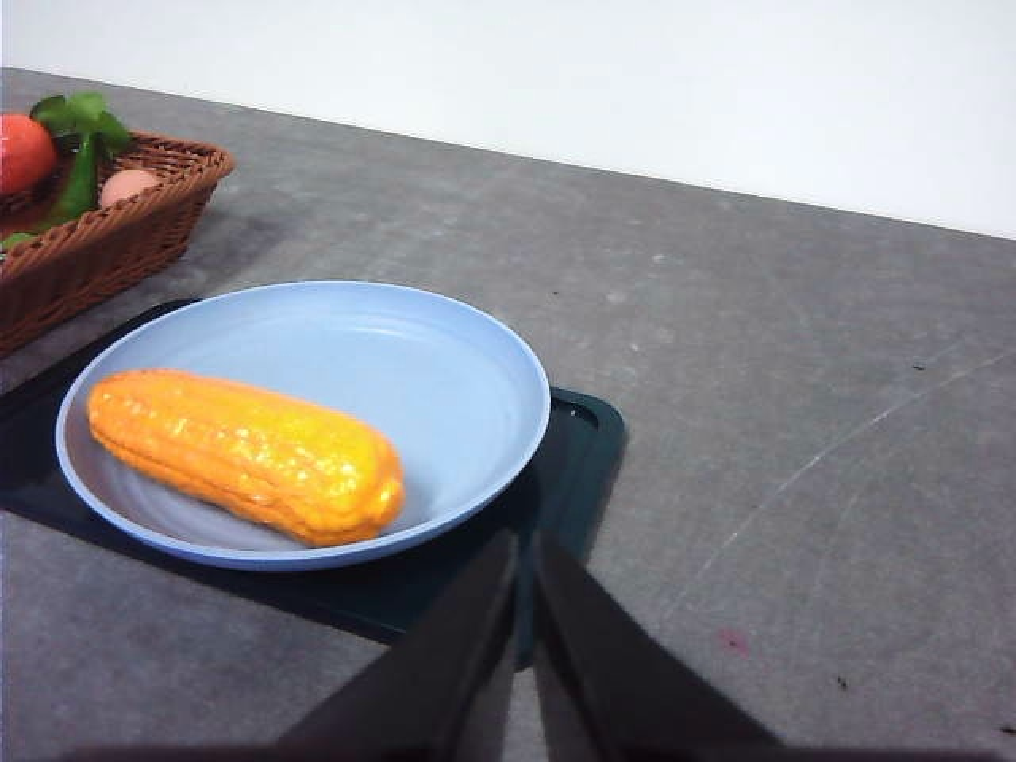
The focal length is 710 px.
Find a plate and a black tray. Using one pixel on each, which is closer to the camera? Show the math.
Plate: pixel (404, 357), depth ≈ 37.6 cm
Black tray: pixel (375, 599), depth ≈ 25.0 cm
Comparison: 25.0 < 37.6
Answer: black tray
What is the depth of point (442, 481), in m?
0.298
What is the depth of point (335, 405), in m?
0.339
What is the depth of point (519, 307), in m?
0.454
